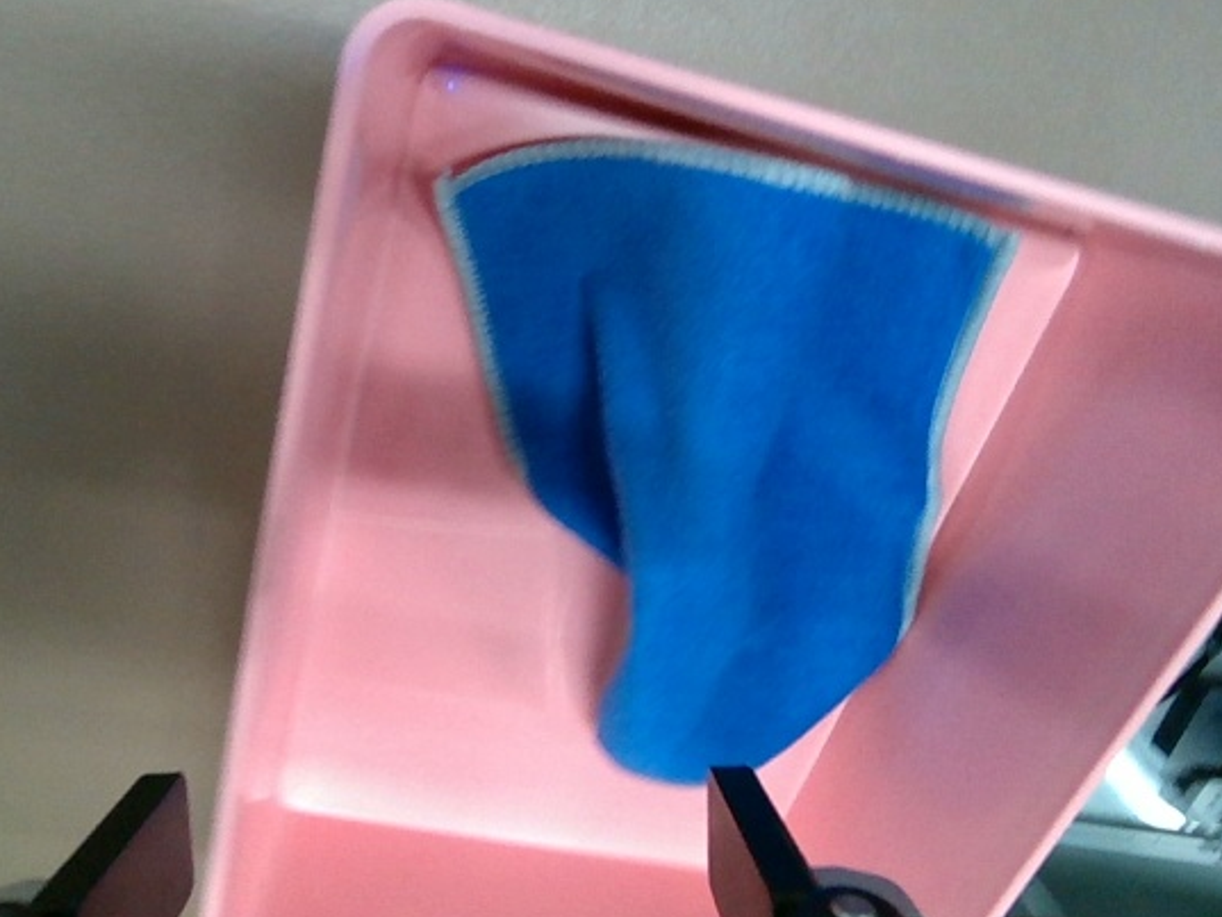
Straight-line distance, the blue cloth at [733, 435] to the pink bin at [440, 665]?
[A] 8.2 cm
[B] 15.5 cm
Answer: B
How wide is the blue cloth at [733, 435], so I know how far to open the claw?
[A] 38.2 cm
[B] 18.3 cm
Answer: B
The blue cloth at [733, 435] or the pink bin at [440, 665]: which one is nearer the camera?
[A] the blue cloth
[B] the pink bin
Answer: A
